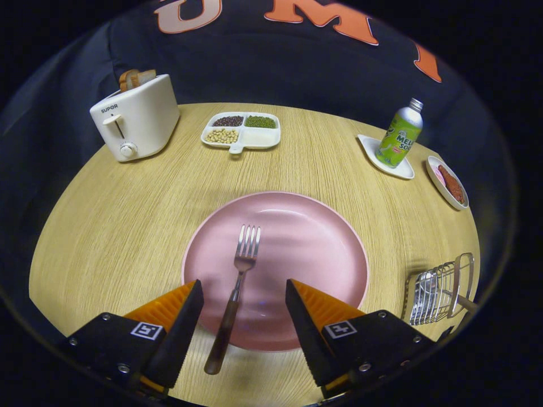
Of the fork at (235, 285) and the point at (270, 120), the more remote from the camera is the point at (270, 120).
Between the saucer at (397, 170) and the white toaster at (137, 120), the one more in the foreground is the white toaster.
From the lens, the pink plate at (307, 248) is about 20.6 cm away.
